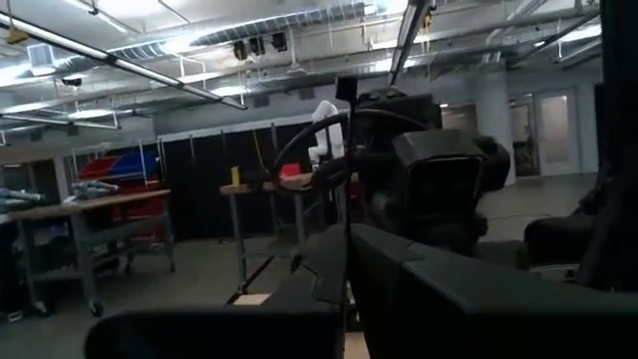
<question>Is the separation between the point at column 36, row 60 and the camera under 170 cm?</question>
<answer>No</answer>
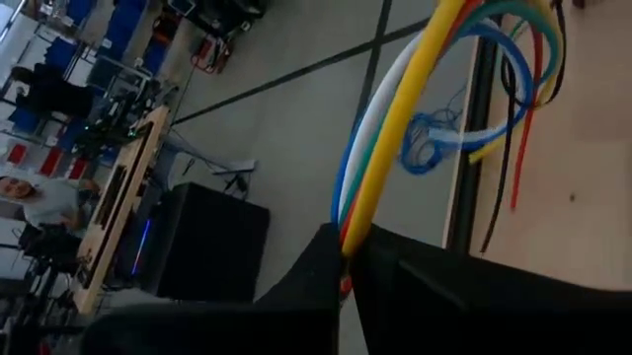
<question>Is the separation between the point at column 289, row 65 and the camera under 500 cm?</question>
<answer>Yes</answer>
